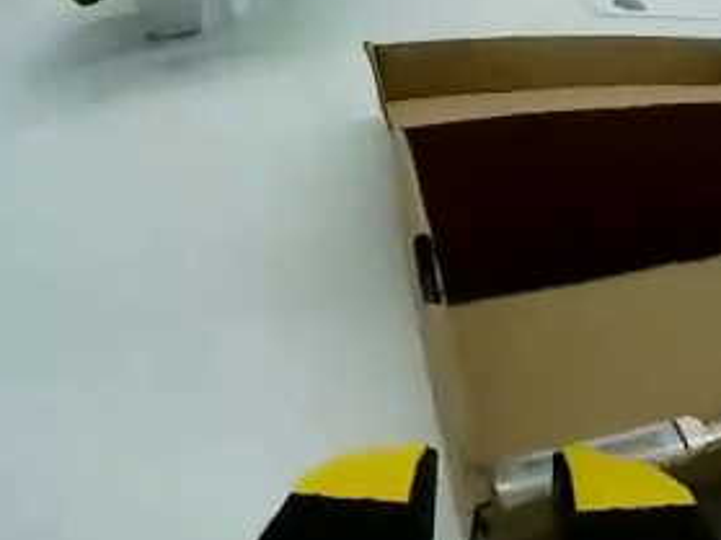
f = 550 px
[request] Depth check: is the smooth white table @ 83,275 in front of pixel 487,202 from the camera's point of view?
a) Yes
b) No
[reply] b
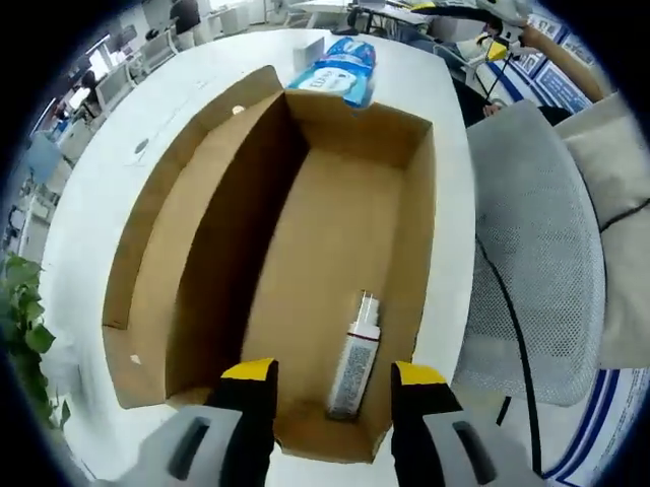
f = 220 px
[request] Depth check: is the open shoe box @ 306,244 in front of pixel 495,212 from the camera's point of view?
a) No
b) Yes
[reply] b
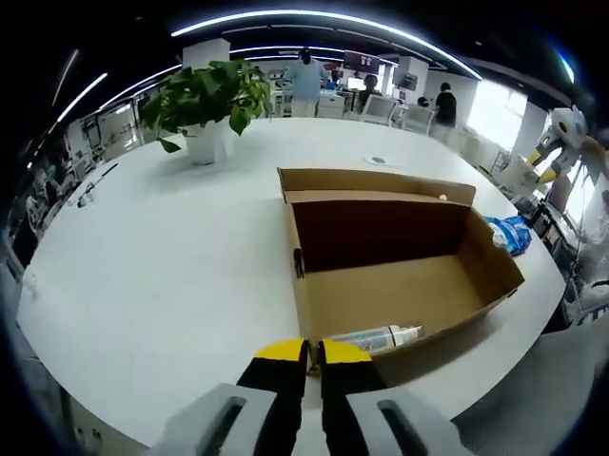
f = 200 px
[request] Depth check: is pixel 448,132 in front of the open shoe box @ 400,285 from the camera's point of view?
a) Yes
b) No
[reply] b
